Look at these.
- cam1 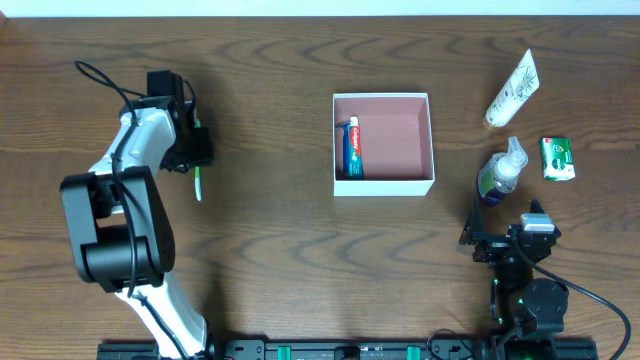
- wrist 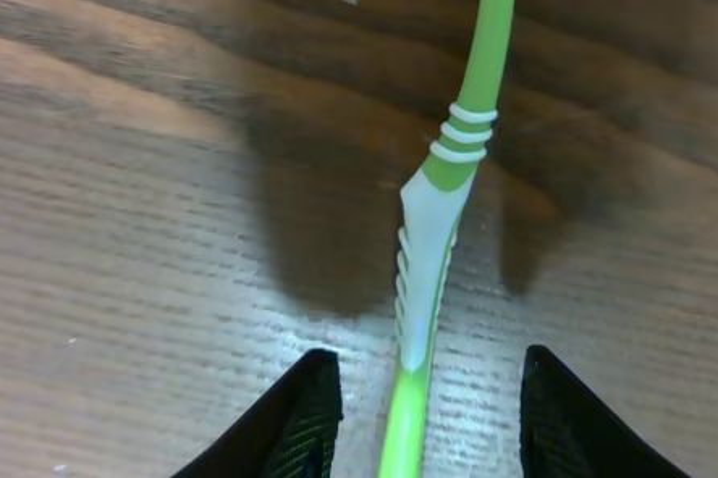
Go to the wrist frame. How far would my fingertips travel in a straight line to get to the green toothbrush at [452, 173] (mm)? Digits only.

37

